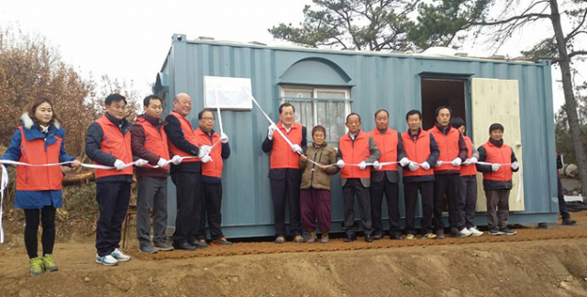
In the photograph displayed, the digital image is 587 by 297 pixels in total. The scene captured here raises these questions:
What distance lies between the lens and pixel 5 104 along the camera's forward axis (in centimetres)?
1209

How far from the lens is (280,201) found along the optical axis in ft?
19.1

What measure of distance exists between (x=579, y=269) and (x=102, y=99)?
490 inches

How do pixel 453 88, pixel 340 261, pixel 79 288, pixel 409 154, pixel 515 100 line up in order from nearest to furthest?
pixel 79 288, pixel 340 261, pixel 409 154, pixel 515 100, pixel 453 88

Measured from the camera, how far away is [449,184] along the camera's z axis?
621 centimetres

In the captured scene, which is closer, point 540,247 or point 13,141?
point 13,141

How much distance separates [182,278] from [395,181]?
2847mm

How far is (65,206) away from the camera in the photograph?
365 inches

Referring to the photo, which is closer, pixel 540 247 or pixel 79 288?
pixel 79 288

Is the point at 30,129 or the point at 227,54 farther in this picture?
the point at 227,54

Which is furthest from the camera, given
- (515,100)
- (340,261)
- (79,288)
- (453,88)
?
(453,88)

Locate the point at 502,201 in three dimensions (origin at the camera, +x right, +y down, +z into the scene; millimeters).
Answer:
(2794, 706, 6617)

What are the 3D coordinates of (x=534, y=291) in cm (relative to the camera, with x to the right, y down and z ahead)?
(244, 144, 500)

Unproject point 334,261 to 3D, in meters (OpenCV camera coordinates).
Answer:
(0.40, 1.10, 4.81)

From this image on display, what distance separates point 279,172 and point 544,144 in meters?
4.39

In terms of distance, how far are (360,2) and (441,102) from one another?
10.2 meters

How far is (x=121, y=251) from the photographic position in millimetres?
5215

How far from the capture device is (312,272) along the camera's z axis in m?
4.65

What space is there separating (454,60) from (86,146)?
16.9 feet

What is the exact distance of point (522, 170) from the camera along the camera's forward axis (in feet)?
23.8

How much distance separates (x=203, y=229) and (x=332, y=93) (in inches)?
98.2

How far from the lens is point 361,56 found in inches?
266

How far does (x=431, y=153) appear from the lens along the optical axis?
6.05 meters
